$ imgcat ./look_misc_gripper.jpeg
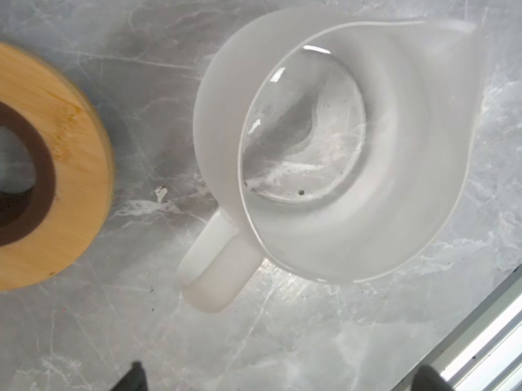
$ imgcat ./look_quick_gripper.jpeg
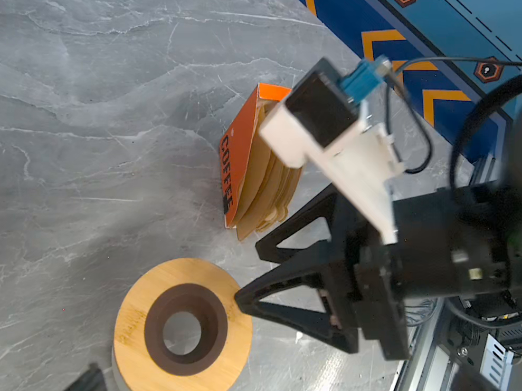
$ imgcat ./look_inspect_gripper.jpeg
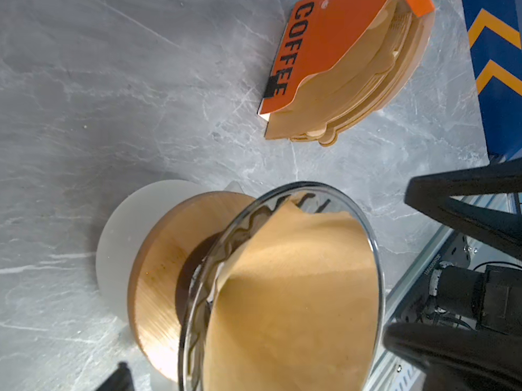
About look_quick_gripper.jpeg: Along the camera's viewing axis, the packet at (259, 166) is 389 mm out.
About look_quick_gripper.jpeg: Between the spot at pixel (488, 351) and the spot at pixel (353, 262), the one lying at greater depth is the spot at pixel (488, 351).
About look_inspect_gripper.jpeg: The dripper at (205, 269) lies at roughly 119 mm from the camera.
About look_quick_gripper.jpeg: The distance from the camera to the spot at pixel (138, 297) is 265 mm.
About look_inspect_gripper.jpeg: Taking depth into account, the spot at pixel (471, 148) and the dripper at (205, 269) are 602 mm apart.
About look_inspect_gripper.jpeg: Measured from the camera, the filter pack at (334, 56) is 265 mm away.
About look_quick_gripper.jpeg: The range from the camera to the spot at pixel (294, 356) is 387 mm.
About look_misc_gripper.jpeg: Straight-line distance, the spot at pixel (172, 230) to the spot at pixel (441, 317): 182 mm.
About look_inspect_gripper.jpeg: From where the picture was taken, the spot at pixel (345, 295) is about 181 mm away.
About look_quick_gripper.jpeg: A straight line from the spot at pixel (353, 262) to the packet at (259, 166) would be 218 mm long.
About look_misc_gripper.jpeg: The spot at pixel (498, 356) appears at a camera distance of 249 mm.
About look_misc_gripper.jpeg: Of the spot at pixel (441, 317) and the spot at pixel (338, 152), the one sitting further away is the spot at pixel (441, 317).
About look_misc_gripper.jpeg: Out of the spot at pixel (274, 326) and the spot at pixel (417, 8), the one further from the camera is the spot at pixel (274, 326).
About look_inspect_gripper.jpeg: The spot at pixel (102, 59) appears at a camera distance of 246 mm.
